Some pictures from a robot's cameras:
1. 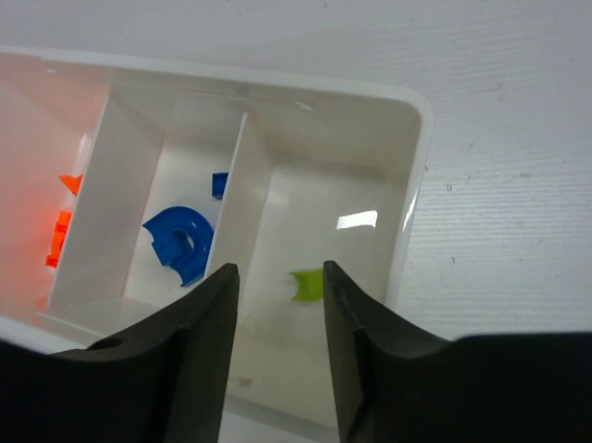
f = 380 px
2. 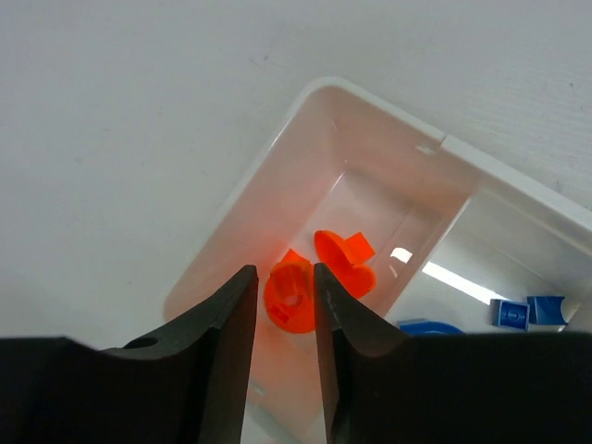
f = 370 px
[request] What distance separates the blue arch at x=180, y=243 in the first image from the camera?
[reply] about 24.3 centimeters
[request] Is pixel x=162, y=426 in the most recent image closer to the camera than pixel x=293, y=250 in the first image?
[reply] yes
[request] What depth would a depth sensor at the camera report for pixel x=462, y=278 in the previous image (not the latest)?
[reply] about 22.6 centimeters
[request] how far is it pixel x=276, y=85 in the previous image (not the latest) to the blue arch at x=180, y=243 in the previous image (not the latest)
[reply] about 12.5 centimeters
